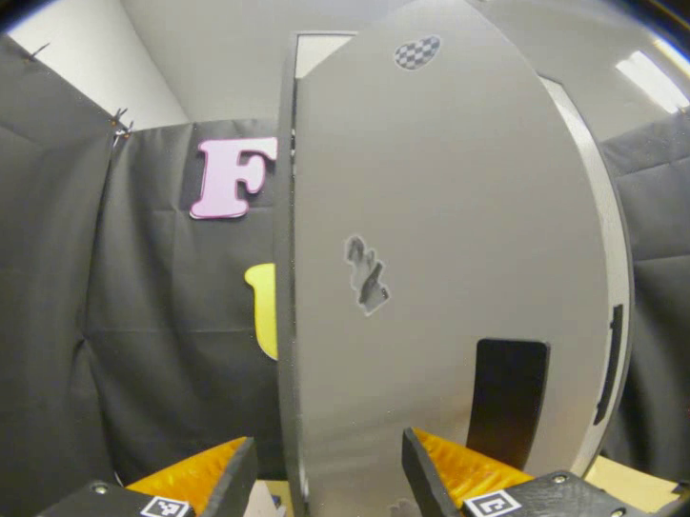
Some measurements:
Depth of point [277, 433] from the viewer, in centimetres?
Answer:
That's 72.0 cm.
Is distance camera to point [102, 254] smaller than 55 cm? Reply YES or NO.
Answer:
NO
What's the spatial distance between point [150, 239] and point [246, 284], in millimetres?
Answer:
Just about 345 mm.
